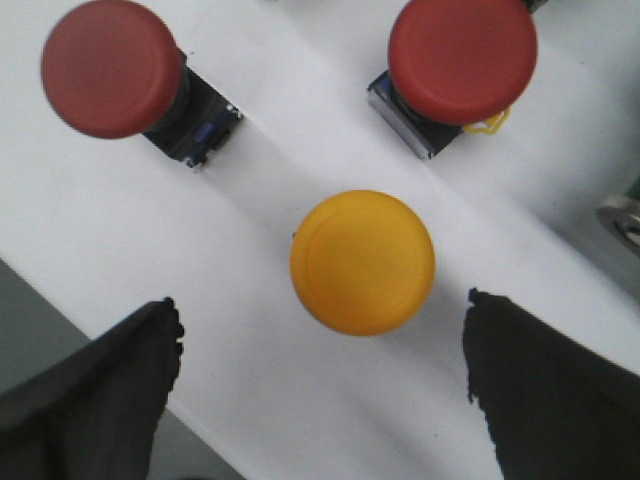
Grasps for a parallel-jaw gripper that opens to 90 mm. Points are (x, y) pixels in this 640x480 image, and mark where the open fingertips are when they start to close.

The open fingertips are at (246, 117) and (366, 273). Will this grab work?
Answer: No

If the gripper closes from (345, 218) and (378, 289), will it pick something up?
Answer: No

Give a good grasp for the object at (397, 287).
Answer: [[268, 282], [454, 229]]

